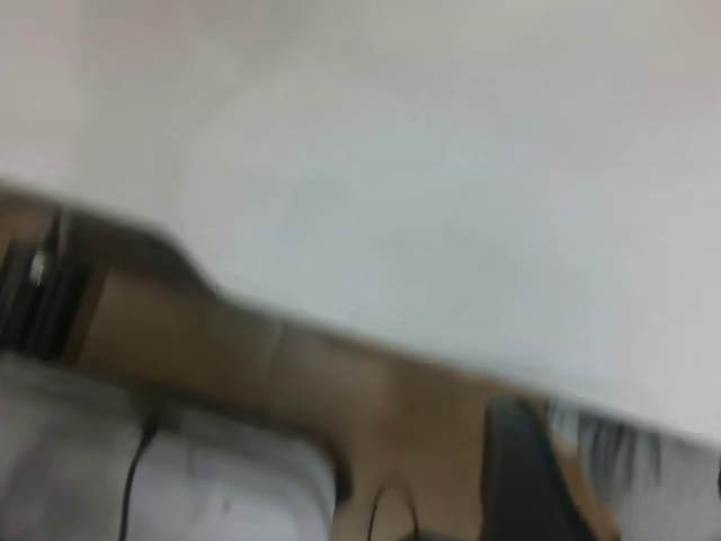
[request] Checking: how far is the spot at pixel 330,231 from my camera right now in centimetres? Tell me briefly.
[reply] Estimated at 39.3 cm.
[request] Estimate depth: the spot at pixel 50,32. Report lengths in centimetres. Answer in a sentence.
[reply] That's 40.1 cm.
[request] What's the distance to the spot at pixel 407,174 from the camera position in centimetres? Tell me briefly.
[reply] Looks like 39.4 cm.
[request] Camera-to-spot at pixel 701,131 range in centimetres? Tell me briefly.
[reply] Approximately 39.3 cm.
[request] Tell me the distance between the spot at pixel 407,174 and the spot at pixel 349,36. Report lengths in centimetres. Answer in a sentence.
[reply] I'd say 8.7 cm.
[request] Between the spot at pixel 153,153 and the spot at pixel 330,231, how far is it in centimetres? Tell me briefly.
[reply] approx 11.2 cm
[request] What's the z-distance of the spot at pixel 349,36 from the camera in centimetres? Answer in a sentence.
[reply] It's 39.9 cm away.
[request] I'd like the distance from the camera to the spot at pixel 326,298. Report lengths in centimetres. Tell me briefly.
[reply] 39.0 cm.
